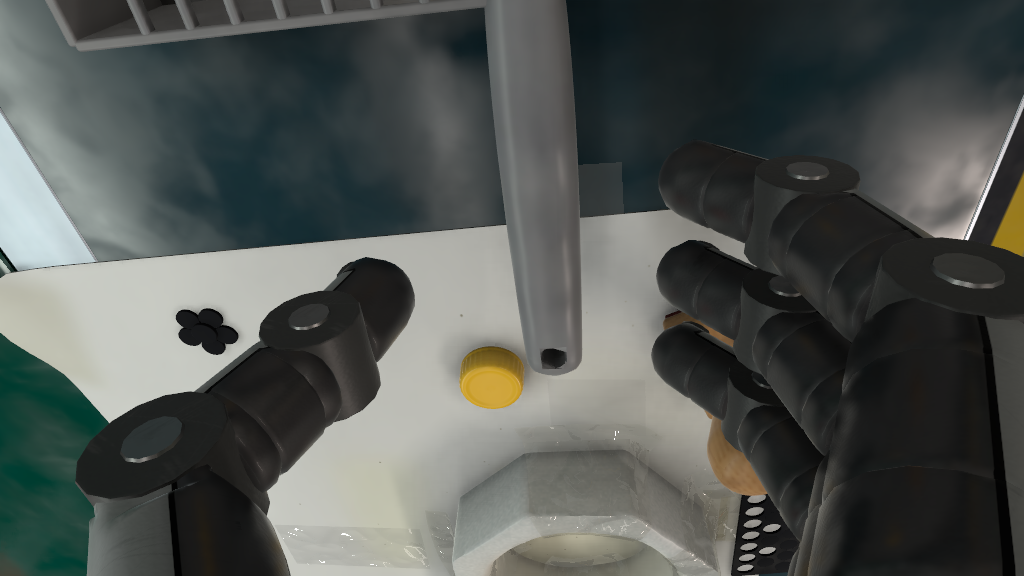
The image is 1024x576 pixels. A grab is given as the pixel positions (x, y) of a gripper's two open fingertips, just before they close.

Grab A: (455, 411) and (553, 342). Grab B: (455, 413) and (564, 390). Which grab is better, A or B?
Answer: A

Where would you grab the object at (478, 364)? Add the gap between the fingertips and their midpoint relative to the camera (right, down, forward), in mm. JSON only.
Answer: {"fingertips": [[439, 367], [545, 375]], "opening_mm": 52, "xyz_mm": [-10, 41, 286]}

